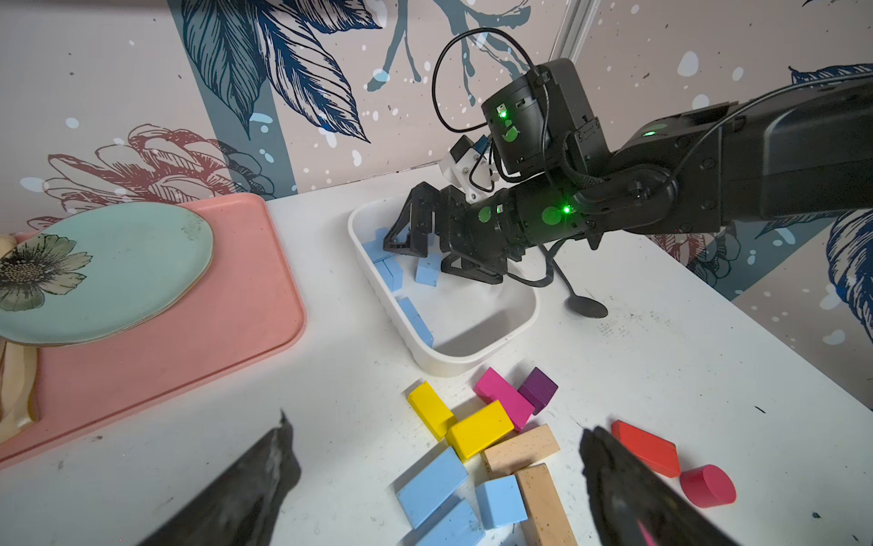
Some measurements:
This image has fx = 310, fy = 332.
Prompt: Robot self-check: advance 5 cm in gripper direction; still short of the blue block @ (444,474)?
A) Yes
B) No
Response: A)

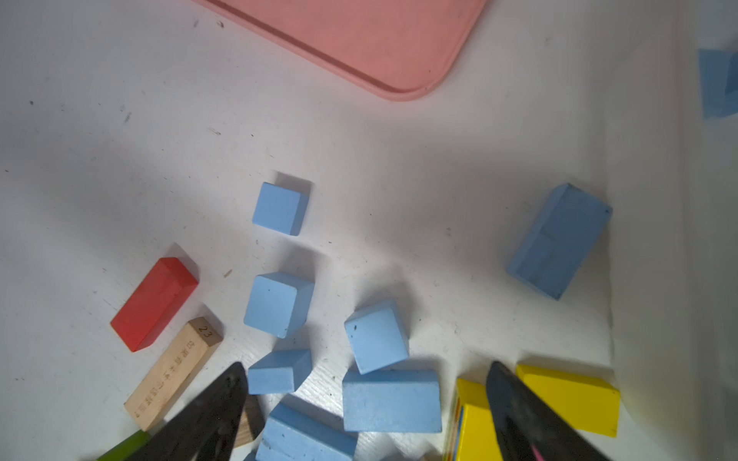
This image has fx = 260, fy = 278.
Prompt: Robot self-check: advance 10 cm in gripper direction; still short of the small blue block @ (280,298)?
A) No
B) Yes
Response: A)

